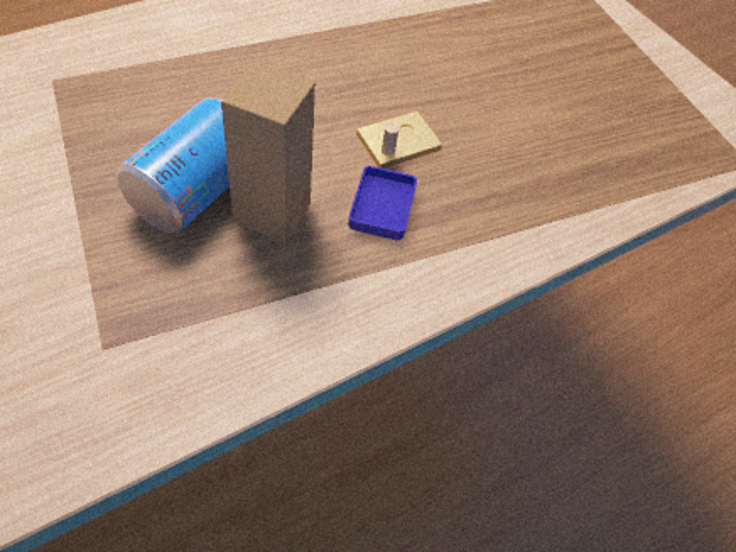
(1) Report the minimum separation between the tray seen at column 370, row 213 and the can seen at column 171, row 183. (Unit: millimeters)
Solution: 96 millimeters.
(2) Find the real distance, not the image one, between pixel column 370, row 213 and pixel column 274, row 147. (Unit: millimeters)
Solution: 148 millimeters.
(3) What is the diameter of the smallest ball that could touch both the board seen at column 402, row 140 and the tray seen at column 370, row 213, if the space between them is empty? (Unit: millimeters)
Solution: 9 millimeters.
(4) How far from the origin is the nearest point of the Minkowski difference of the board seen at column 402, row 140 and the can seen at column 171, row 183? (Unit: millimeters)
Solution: 111 millimeters.
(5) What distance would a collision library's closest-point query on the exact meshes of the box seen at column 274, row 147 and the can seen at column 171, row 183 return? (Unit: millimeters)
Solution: 5 millimeters.
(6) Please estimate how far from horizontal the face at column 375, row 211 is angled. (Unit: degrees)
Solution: 0°.
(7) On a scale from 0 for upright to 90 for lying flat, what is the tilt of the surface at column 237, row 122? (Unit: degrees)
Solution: 0°.
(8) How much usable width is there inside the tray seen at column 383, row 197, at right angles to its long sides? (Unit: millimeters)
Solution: 48 millimeters.
